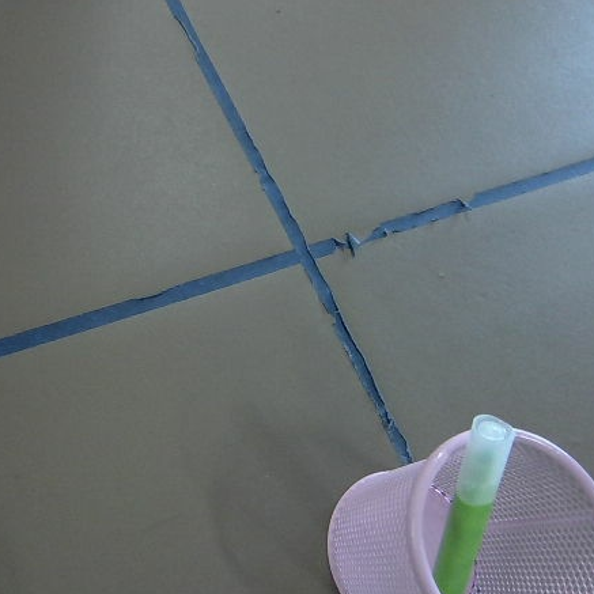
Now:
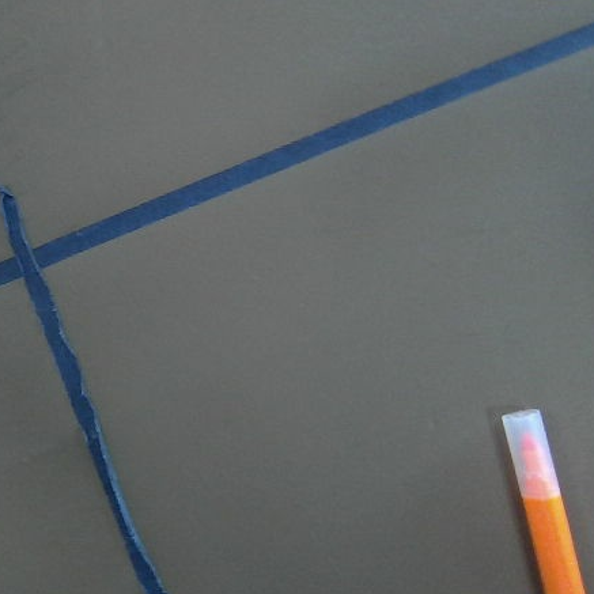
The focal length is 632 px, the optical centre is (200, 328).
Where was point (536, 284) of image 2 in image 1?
[43, 529]
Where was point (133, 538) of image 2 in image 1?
out of view
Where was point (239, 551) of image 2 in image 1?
out of view
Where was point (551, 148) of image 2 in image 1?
[68, 407]
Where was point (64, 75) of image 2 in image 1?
out of view
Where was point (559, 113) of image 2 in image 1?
[78, 378]
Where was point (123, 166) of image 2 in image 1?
out of view
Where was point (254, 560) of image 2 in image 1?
out of view
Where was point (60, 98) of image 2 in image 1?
out of view
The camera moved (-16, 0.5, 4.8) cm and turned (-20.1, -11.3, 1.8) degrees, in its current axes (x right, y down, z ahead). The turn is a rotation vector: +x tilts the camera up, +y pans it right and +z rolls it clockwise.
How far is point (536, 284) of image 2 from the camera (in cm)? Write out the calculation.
Match in image 1: (43, 529)
Lens distortion: small
With the camera's turn undone = (43, 529) rotated by (20.1, 11.3, -1.8) degrees = (179, 301)
Shift in x = 179 - 536 = -357 px
Pixels from centre = 179 - 200 = -21 px
Depth = (focal length × move right - pixels from centre × move ahead) / shift = (632 × (-16) - (-21) × 4.8) / (-357) = (-10112 - (-100.8)) / (-357) = -10011.2 / (-357) = 28.0 cm
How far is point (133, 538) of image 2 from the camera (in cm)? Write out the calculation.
Match in image 1: out of view, so can't triangulate
Depth ≈ 28.2 cm
